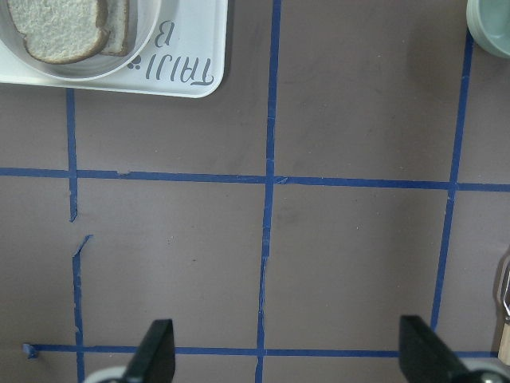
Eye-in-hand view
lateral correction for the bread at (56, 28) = left
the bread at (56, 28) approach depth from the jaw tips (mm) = 262
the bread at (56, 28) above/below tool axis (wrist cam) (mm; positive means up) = 206
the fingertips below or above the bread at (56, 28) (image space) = below
